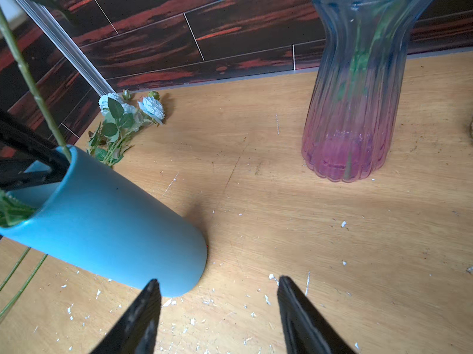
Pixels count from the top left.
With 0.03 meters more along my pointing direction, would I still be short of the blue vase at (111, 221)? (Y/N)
Y.
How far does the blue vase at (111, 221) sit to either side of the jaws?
Left 3.2 inches.
